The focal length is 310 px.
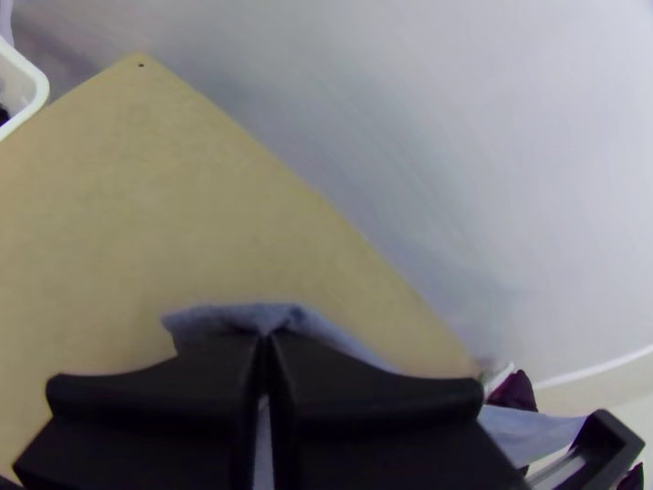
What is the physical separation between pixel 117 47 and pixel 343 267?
511 mm

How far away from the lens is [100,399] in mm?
33

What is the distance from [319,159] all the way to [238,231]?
0.714 ft

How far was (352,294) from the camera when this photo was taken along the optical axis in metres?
0.429

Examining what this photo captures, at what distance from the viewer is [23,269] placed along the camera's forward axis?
0.157m

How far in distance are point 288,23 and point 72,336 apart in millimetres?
417

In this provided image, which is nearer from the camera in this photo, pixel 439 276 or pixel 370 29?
pixel 370 29

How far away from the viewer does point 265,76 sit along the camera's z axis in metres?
0.392

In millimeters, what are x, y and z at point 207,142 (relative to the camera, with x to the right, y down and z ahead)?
(-137, -122, 336)

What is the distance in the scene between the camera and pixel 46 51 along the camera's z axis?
1.107 feet

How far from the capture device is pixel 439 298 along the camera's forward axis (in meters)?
0.680

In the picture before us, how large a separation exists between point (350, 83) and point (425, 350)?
0.454 metres

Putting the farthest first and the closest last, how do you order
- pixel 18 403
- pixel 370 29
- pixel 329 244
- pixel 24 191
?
pixel 329 244
pixel 370 29
pixel 24 191
pixel 18 403

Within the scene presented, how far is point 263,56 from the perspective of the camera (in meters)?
0.368

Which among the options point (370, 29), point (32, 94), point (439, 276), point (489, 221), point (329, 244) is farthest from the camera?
point (439, 276)

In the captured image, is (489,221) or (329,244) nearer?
(329,244)

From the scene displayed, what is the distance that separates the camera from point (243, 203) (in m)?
0.345

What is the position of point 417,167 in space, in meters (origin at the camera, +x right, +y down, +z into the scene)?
(0.144, -0.118, 0.462)

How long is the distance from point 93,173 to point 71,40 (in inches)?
15.79

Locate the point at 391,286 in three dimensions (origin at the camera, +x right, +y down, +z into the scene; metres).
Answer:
(0.109, 0.067, 0.508)

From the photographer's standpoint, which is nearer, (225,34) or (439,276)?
(225,34)

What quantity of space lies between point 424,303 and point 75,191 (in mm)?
577

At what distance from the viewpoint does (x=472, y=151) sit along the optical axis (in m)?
0.417
